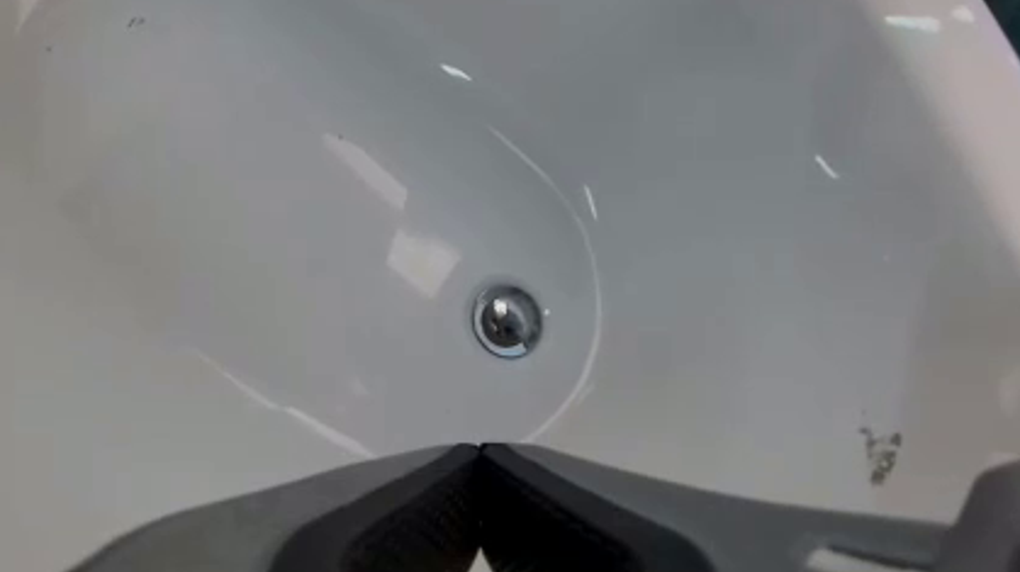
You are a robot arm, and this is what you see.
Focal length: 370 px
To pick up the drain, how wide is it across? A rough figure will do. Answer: 7 centimeters
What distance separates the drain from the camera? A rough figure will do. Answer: 35 centimeters
